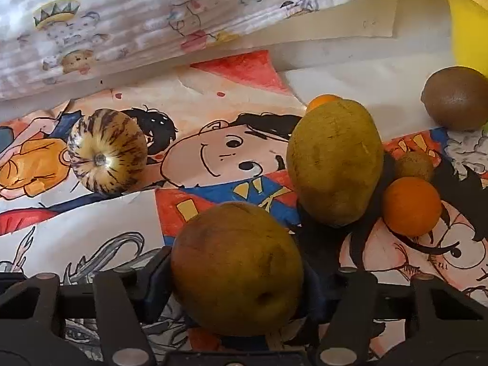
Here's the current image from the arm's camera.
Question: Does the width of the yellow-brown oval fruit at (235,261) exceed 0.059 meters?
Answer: no

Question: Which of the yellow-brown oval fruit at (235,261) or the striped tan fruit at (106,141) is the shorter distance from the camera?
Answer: yellow-brown oval fruit

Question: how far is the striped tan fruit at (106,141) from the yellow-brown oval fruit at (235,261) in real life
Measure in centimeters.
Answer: 12.1

